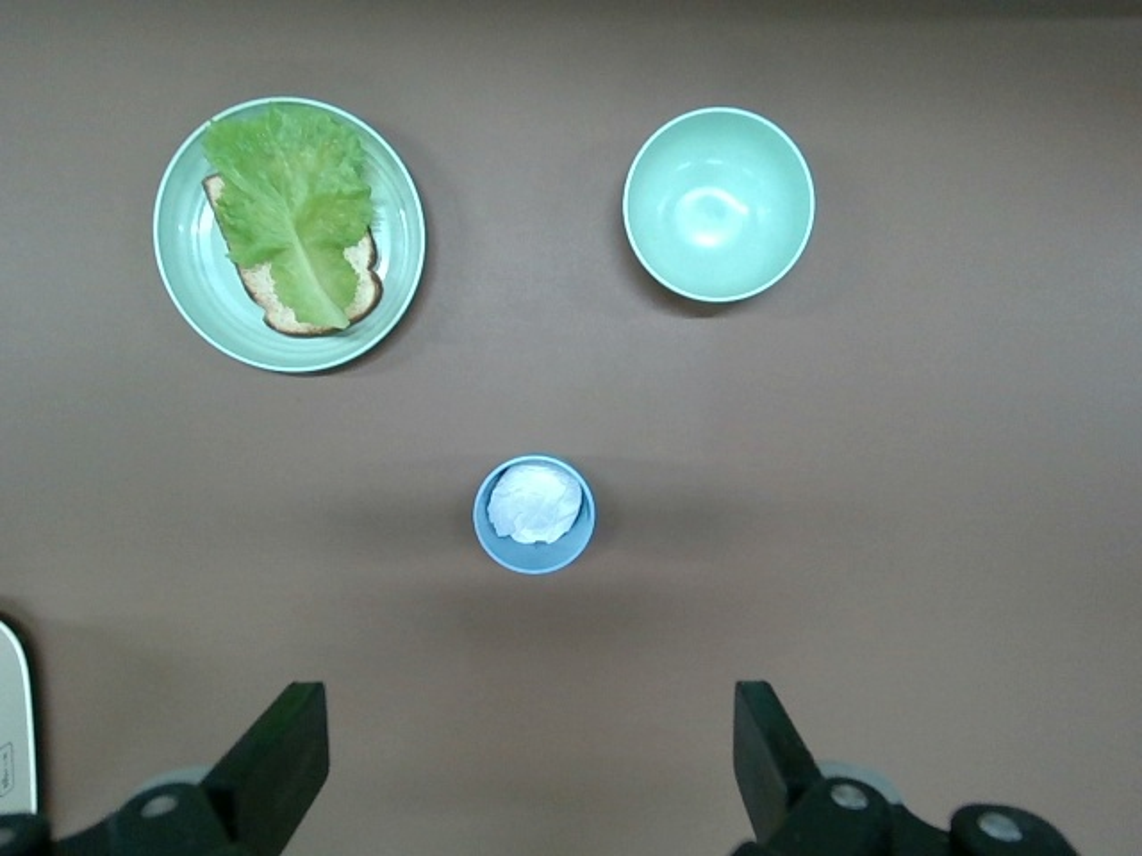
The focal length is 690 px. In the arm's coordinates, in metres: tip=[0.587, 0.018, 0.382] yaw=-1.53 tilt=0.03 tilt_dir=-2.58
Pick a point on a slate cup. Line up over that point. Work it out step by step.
Slate cup: pixel (534, 516)
Where the gripper would land: (555, 468)
Offset right in the picture ~ -0.015 m
Offset up in the picture ~ -0.036 m
Picture right, in the arm's axes = (cos(yaw), sin(yaw)) = (cos(-1.53), sin(-1.53)) = (0.041, -0.999)
Picture up, in the arm's axes = (-sin(yaw), cos(yaw)) = (0.999, 0.041)
Move = offset right * picture right + offset up * picture up = -0.015 * (0.041, -0.999) + (-0.036) * (0.999, 0.041) = (-0.037, 0.014) m
Goal = tip + move = (0.587, 0.018) + (-0.037, 0.014) = (0.550, 0.032) m
Length of the move = sqrt((-0.037)**2 + 0.014**2) = 0.040 m
Lined up before moving (within 0.02 m)? 0.040 >= 0.02, so no
